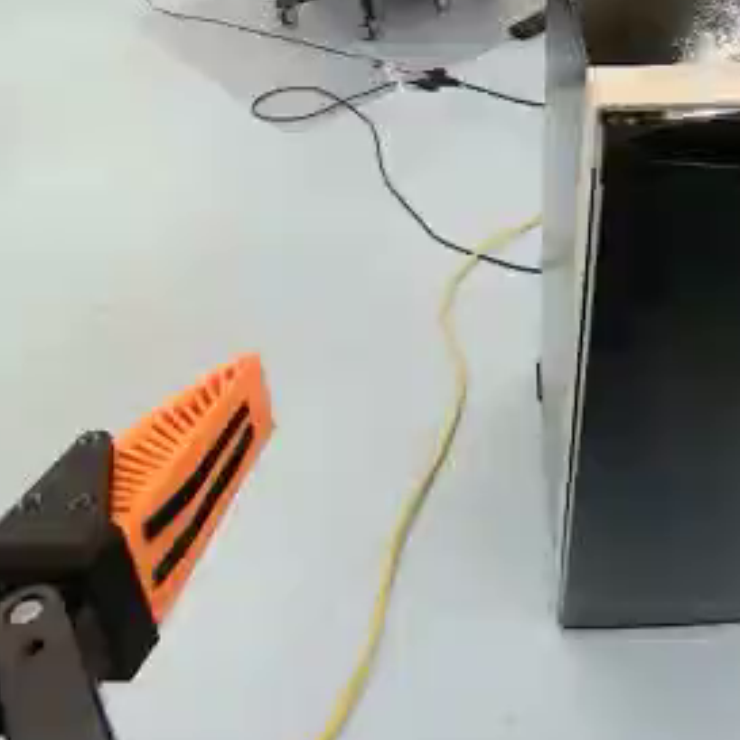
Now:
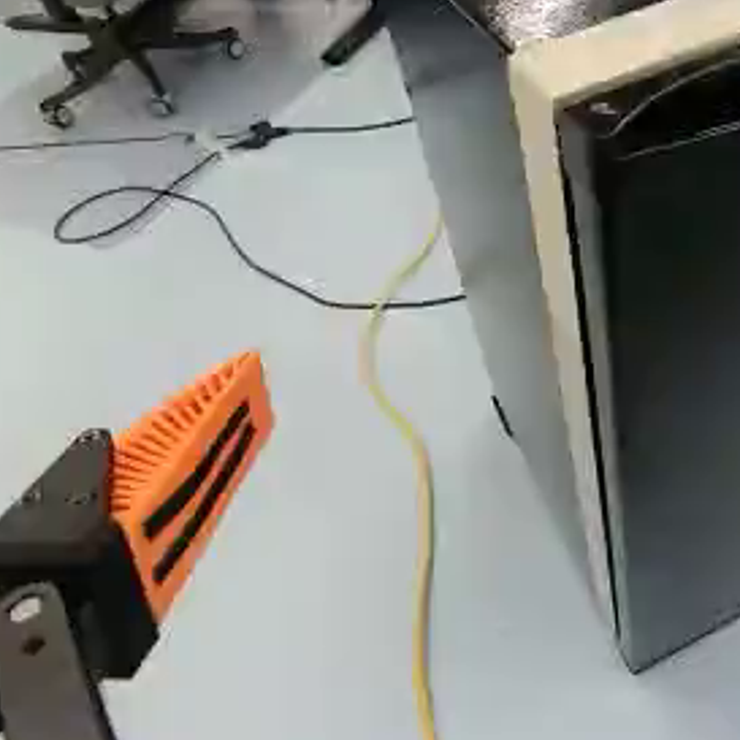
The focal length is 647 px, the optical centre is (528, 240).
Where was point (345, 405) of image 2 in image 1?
[417, 323]
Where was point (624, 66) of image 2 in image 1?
[663, 97]
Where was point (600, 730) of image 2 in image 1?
[514, 659]
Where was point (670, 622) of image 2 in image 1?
[604, 594]
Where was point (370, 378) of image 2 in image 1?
[445, 309]
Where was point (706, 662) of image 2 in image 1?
[625, 650]
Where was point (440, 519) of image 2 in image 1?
[456, 442]
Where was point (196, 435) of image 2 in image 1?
on the gripper
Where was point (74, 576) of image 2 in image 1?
on the gripper
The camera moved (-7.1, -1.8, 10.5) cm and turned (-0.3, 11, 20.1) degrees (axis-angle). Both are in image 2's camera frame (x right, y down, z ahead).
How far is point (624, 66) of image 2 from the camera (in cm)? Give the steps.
Match in image 1: (663, 97)
Lens distortion: small
Corrected for the turn = (663, 97) rotated by (0.3, -11, -20.1) degrees = (483, 80)
Shift in x = 483 − 624 = -141 px
Pixels from centre = 483 − 528 = -45 px
Depth = (focal length × move right − pixels from centre × move ahead) / shift = (647 × (-7.1) − (-45) × 10.5) / (-141) = (-4593.7 − (-472.5)) / (-141) = -4121.2 / (-141) = 29.2 cm
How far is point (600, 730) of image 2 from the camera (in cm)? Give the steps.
Match in image 1: (514, 659)
Lens distortion: small
Corrected for the turn = (514, 659) rotated by (0.3, -11, -20.1) degrees = (536, 655)
Shift in y = 655 − 730 = -75 px
Pixels from centre = 655 − 240 = 415 px
Depth = (focal length × move down − pixels from centre × move ahead) / shift = (647 × (-1.8) − 415 × 10.5) / (-75) = (-1164.6 − 4357.5) / (-75) = -5522.1 / (-75) = 73.6 cm
